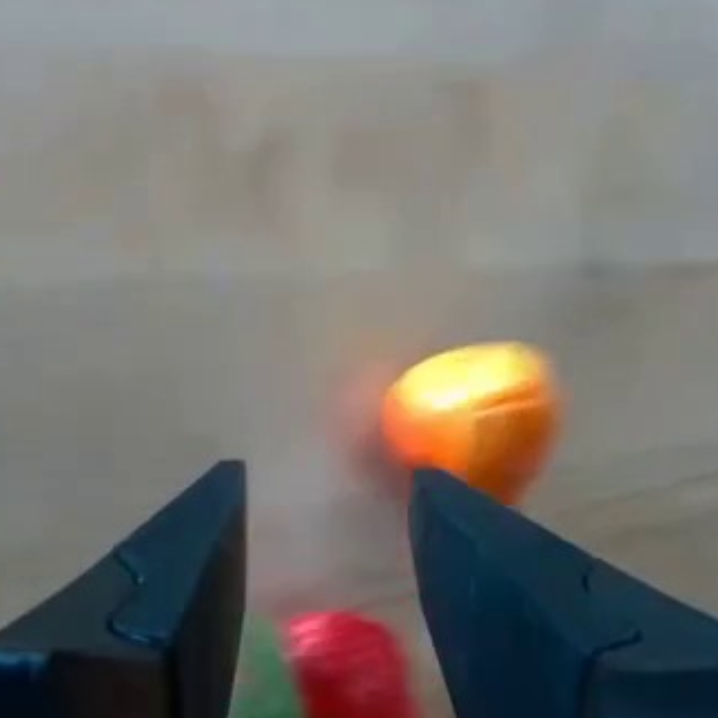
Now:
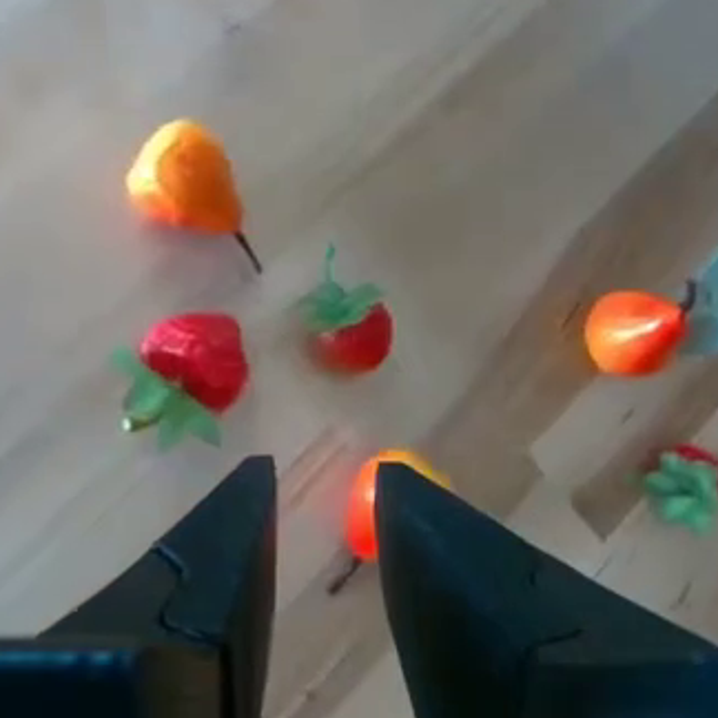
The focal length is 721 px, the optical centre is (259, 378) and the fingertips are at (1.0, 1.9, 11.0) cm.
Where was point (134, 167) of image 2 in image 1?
[411, 377]
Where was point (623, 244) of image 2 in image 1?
out of view
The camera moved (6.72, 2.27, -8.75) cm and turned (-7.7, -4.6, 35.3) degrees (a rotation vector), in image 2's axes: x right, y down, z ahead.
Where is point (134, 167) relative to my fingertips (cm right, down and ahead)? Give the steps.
Same point in image 1: (411, 377)
Lens distortion: small
With the camera's turn undone = (411, 377) rotated by (7.7, 4.6, -35.3) degrees = (413, 175)
Disparity in x = 413 - 134 = 279 px
Pixels from centre = 413 - 259 = 154 px
Depth = (focal length * move right - pixels from centre * move ahead) / disparity = (721 * 6.72 - 154 * (-8.75)) / 279 = (4845.12 - (-1347.5)) / 279 = 6192.62 / 279 = 22.2 cm
Right of the camera = (x - centre x) * depth / focal length = (134 - 259) * 22.2 / 721 = -3.8 cm
Down from the camera = (y - centre y) * depth / focal length = (167 - 378) * 22.2 / 721 = -6.5 cm
Offset = (right, down, depth) - fingertips = (-3.8, -6.5, 22.2) - (1.0, 1.9, 11.0) = (-4.8, -8.4, 11.2) cm
Between the fingers? no
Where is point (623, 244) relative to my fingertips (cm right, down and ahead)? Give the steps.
Same point in image 1: out of view, so can't triangulate
Estimated depth: about 27.3 cm
Right of the camera = (x - centre x) * depth / focal length = (623 - 259) * 27.3 / 721 = 13.8 cm
Down from the camera = (y - centre y) * depth / focal length = (244 - 378) * 27.3 / 721 = -5.1 cm
Offset = (right, down, depth) - fingertips = (13.8, -5.1, 27.3) - (1.0, 1.9, 11.0) = (12.8, -7.0, 16.3) cm
Between the fingers? no
